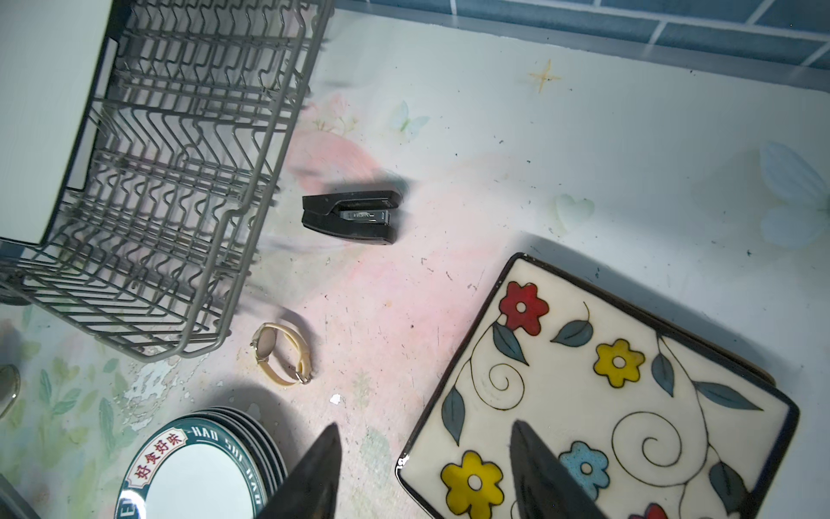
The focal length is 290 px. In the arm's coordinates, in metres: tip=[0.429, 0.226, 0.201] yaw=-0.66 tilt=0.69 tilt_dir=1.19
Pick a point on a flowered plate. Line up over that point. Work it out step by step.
Flowered plate: at (584, 395)
Spot straight below the gripper: (461, 370)
Gap right in the picture ~ 0.095 m
Gap up in the picture ~ -0.015 m
Picture right, in the arm's axes = (cos(yaw), sin(yaw)) = (cos(-0.66), sin(-0.66)) = (0.790, -0.613)
Picture up, in the arm's axes = (-sin(yaw), cos(yaw)) = (0.613, 0.790)
Move = gap right * picture right + gap up * picture up = 0.095 * (0.790, -0.613) + (-0.015) * (0.613, 0.790) = (0.066, -0.070) m
Goal = tip + move = (0.429, 0.226) + (0.066, -0.070) = (0.495, 0.156) m
Length of the move = sqrt(0.066**2 + (-0.070)**2) = 0.096 m
Lined up already (within 0.02 m)? 0.096 >= 0.02, so no
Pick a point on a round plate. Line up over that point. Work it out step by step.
Round plate: at (193, 477)
Spot straight below the gripper: (461, 370)
Gap right in the picture ~ -0.272 m
Gap up in the picture ~ -0.108 m
Picture right, in the arm's axes = (cos(yaw), sin(yaw)) = (cos(-0.66), sin(-0.66)) = (0.790, -0.613)
Picture up, in the arm's axes = (-sin(yaw), cos(yaw)) = (0.613, 0.790)
Move = gap right * picture right + gap up * picture up = -0.272 * (0.790, -0.613) + (-0.108) * (0.613, 0.790) = (-0.281, 0.081) m
Goal = tip + move = (0.429, 0.226) + (-0.281, 0.081) = (0.148, 0.307) m
Length of the move = sqrt((-0.281)**2 + 0.081**2) = 0.292 m
Lined up already (within 0.02 m)? 0.292 >= 0.02, so no
